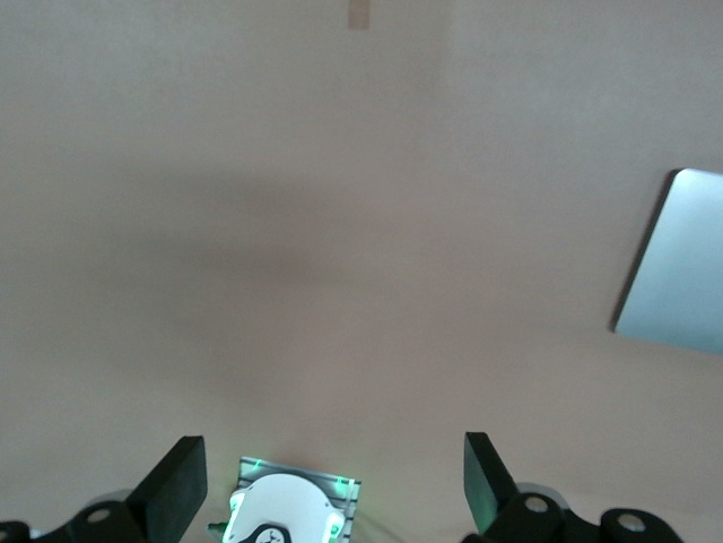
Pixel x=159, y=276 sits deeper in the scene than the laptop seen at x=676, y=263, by 9 cm.
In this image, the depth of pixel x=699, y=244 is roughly 51 cm.
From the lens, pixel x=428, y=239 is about 55 cm away.
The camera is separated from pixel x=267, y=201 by 56 cm.
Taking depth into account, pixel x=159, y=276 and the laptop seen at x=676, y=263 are 66 cm apart.
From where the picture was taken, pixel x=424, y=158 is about 52 cm away.
